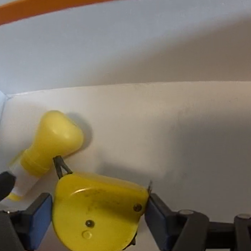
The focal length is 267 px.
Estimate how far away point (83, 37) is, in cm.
16.9
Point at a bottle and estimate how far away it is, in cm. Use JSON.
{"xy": [50, 145], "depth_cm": 19.1}
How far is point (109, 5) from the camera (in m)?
0.140
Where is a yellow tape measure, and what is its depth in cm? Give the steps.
Position in the image: (98, 215)
Endpoints: (53, 199), (136, 229)
Size in pixels = √((136 − 53)² + (229 − 199)²) = 88 px
True size ≈ 4.4 cm
Distance from the camera = focal length × true size / size in pixels = 267 × 4.4 / 88 = 13.4 cm
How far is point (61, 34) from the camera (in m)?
0.166
